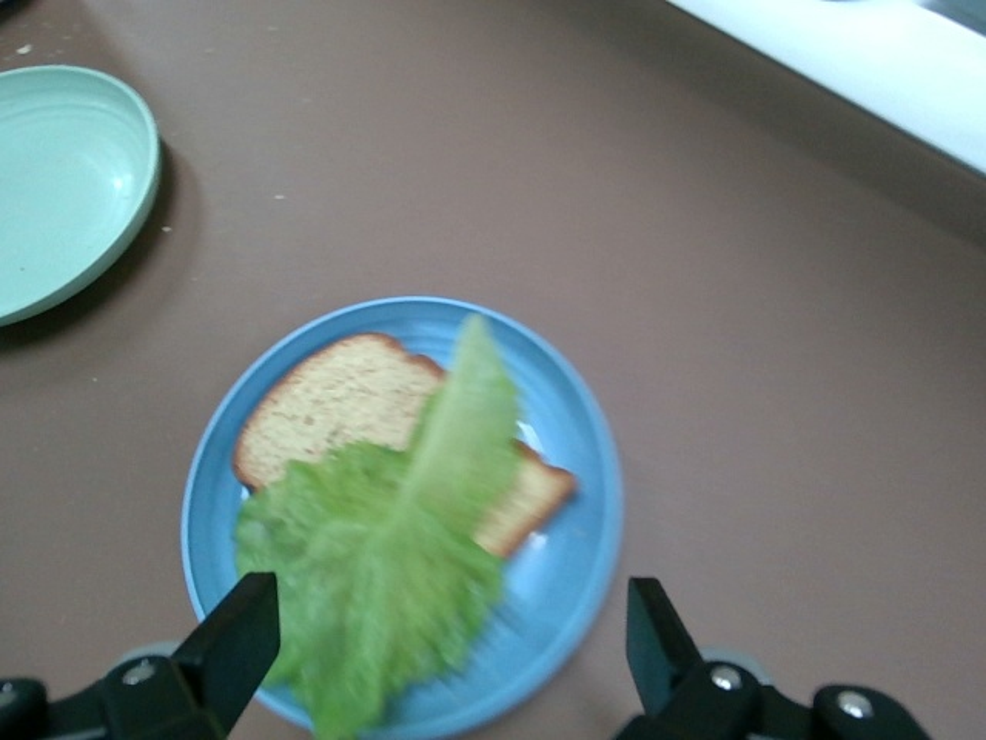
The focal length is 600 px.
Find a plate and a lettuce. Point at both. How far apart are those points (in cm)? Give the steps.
Plate: pixel (593, 463), depth ≈ 27.3 cm
Lettuce: pixel (385, 555), depth ≈ 23.7 cm
Difference across the image ≈ 9.4 cm
Depth difference = 27.3 - 23.7 = 3.6 cm
Total distance = sqrt(difference across the image^2 + depth difference^2) = sqrt(9.4^2 + 3.6^2) = 10.1 cm
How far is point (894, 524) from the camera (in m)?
0.275
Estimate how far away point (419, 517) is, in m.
0.239
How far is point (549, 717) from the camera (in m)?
0.252
